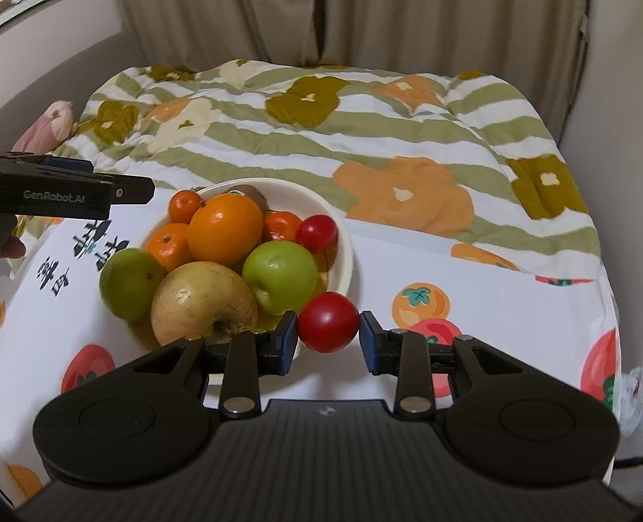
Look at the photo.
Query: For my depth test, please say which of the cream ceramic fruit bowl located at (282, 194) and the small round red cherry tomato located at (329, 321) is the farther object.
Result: Ranking the cream ceramic fruit bowl located at (282, 194) and the small round red cherry tomato located at (329, 321) by depth, the farther comes out as the cream ceramic fruit bowl.
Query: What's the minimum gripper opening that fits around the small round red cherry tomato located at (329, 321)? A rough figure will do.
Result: From the image, the width of the small round red cherry tomato located at (329, 321) is estimated at 0.03 metres.
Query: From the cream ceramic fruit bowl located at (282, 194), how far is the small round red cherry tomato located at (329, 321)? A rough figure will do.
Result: The cream ceramic fruit bowl located at (282, 194) and the small round red cherry tomato located at (329, 321) sit about 0.17 metres from each other.
